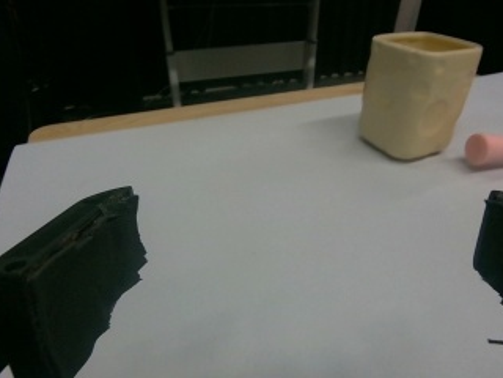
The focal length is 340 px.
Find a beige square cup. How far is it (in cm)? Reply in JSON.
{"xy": [423, 63], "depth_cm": 29.9}
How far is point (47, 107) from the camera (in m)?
1.475
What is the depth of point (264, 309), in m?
0.209
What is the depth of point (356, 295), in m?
0.220
